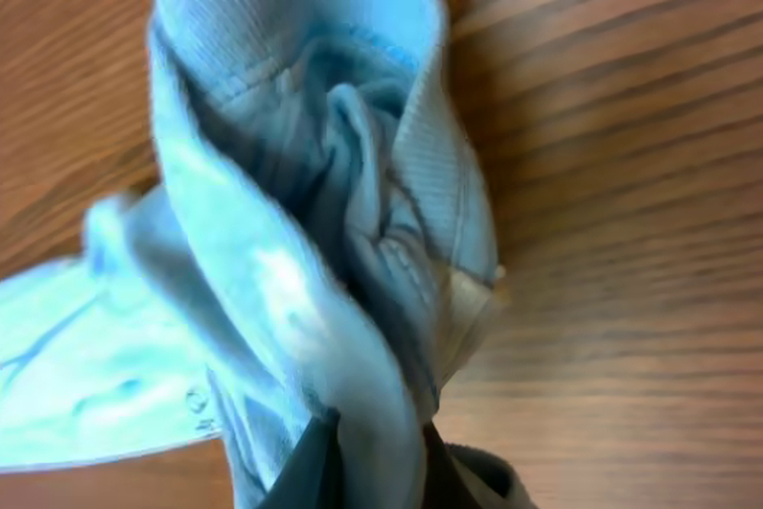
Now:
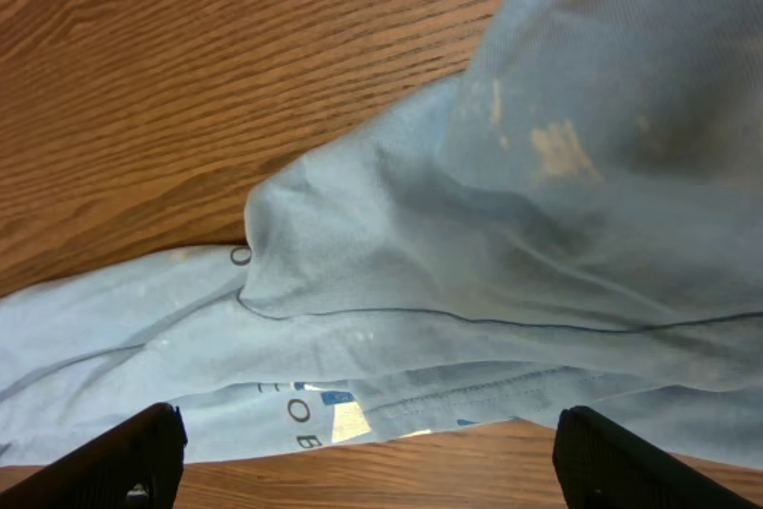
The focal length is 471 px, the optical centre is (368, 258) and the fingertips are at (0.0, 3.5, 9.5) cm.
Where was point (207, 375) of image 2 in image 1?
[91, 378]
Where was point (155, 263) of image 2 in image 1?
[45, 270]
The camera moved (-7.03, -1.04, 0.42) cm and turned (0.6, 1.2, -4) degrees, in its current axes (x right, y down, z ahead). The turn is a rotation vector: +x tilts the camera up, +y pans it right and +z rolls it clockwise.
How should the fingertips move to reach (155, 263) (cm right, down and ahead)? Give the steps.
Match in image 1: (45, 270)
Lens distortion: small
With the camera's turn undone = (45, 270) rotated by (-0.6, -1.2, 4) degrees = (30, 252)
Parallax in x = 30 − 155 = -125 px
Pixels from centre = 30 − 368 = -338 px
Depth = (focal length × move right − pixels from centre × move ahead) ÷ parallax = (471 × (-7.03) − (-338) × 0.42) ÷ (-125) = (-3311.13 − (-141.96)) ÷ (-125) = -3169.17 ÷ (-125) = 25.4 cm
Right of the camera = (x − centre x) × depth ÷ focal length = (155 − 368) × 25.4 ÷ 471 = -11.5 cm
Down from the camera = (y − centre y) × depth ÷ focal length = (263 − 258) × 25.4 ÷ 471 = 0.3 cm
Offset = (right, down, depth) − fingertips = (-11.5, 0.3, 25.4) − (0.0, 3.5, 9.5) = (-11.5, -3.2, 15.9) cm
Between the fingers? no
